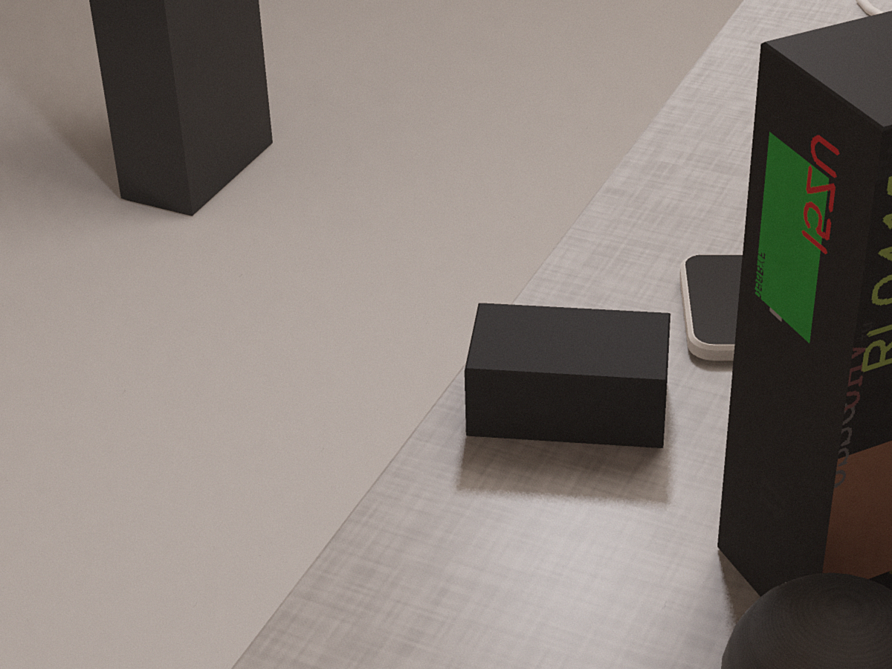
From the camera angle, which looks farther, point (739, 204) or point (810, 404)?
point (739, 204)

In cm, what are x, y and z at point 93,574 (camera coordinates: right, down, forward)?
(-34.4, 23.4, 168.2)

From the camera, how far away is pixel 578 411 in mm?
649

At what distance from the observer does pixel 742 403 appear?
563mm

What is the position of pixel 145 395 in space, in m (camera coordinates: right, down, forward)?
(-0.333, 0.067, 1.913)

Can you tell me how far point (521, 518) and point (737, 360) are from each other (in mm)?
111

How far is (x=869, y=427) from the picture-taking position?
51.5cm

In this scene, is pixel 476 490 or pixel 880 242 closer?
pixel 880 242

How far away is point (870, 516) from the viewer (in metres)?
0.539

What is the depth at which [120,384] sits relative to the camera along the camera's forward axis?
1.930 m

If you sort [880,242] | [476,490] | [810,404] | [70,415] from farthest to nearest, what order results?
[70,415] → [476,490] → [810,404] → [880,242]

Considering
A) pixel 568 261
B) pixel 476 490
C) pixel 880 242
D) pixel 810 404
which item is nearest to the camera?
pixel 880 242

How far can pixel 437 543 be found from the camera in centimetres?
61.6

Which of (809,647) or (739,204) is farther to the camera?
(739,204)

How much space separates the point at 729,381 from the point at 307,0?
214.8cm

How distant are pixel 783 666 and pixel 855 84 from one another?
16.3cm

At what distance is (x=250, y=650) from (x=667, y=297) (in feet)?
0.843

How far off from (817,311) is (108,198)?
1847 millimetres

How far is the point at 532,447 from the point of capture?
657mm

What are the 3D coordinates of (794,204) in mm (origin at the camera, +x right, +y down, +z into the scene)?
(101, -38, 501)

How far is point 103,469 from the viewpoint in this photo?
1811 mm

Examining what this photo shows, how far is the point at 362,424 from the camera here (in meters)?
1.860
